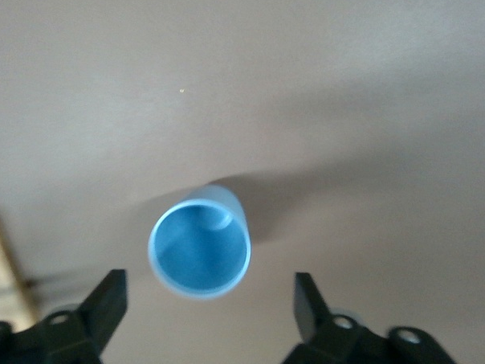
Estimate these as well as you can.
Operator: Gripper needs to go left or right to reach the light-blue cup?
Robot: Left, I think.
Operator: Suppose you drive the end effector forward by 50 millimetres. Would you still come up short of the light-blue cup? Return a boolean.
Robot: True
